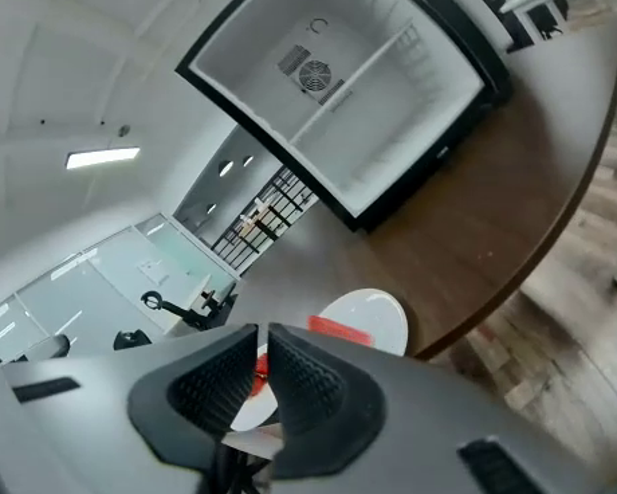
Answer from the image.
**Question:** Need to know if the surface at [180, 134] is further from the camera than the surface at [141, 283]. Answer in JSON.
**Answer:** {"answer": true}

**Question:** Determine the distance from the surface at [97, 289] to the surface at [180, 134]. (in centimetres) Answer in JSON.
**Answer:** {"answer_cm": 301}

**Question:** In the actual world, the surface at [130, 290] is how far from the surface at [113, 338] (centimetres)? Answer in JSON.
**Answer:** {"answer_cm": 77}

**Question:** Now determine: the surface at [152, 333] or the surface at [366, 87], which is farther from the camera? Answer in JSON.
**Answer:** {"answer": "surface at [152, 333]"}

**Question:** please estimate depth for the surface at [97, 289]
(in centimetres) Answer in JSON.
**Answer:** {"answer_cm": 173}

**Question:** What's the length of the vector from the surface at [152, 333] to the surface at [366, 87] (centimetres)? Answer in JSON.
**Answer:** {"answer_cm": 315}

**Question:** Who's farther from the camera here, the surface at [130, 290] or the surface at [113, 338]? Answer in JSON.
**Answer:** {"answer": "surface at [130, 290]"}

